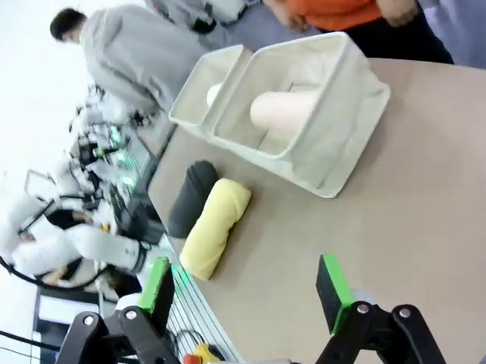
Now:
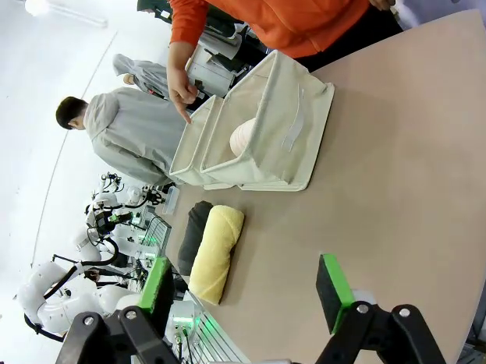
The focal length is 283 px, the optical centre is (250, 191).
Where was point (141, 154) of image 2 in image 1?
[136, 79]
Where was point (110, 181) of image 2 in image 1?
[96, 92]
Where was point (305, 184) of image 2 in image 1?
[335, 192]
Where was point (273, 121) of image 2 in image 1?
[323, 124]
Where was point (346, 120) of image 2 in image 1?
[398, 140]
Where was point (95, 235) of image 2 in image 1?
[77, 165]
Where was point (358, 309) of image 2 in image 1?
on the gripper
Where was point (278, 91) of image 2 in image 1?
[336, 88]
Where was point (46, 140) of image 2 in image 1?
[37, 45]
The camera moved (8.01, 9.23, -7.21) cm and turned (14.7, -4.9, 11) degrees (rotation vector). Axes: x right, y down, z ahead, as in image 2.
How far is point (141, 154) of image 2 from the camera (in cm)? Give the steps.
Match in image 1: (136, 79)
Lens distortion: too large to triangulate
Depth by eye ~ 144.4 cm
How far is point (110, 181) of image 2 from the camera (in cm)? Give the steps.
Match in image 1: (96, 92)
Lens distortion: too large to triangulate
Depth by eye ~ 402.9 cm
